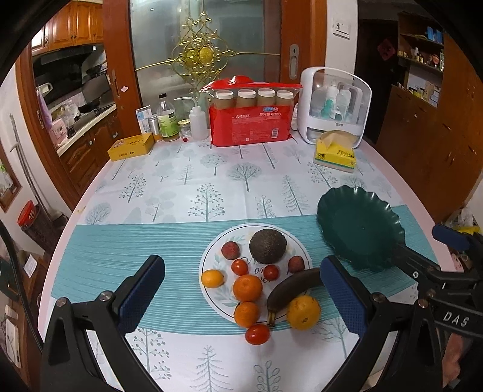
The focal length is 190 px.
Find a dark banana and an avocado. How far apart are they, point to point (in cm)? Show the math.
Dark banana: at (305, 279), depth ≈ 26.2 cm
Avocado: at (267, 242), depth ≈ 29.0 cm
Difference in the image plane ≈ 8.2 cm
Depth difference = 29.0 - 26.2 = 2.8 cm
Total distance = sqrt(difference in the image plane^2 + depth difference^2) = sqrt(8.2^2 + 2.8^2) = 8.7 cm
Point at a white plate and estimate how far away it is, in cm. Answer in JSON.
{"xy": [220, 298], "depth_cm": 27.5}
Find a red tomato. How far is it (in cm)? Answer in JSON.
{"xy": [257, 334], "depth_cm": 20.9}
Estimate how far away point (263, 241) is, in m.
0.292
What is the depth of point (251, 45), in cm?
53.3
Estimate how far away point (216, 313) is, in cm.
25.6
